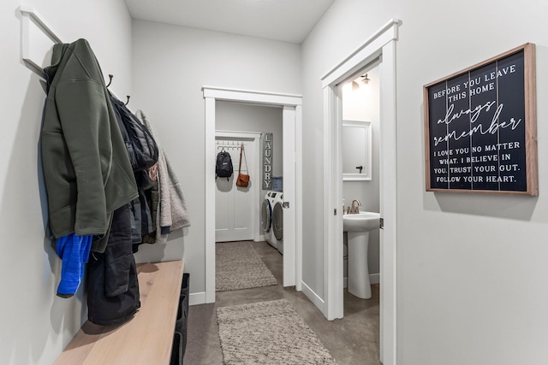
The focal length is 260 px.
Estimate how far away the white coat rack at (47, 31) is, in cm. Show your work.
Edges: (39, 13), (41, 78)
Actual span: about 21.3 cm
Span in pixels = sqrt((41 - 39)^2 + (78 - 13)^2) = 65 px
Distance from the camera = focal length * actual span / span in pixels = 260 * 21.3 / 65 = 85.2 cm
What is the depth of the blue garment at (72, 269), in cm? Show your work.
Edges: (74, 233), (66, 298)
Actual span: about 23.9 cm
Span in pixels = sqrt((74 - 66)^2 + (298 - 233)^2) = 65 px
Distance from the camera = focal length * actual span / span in pixels = 260 * 23.9 / 65 = 95.6 cm
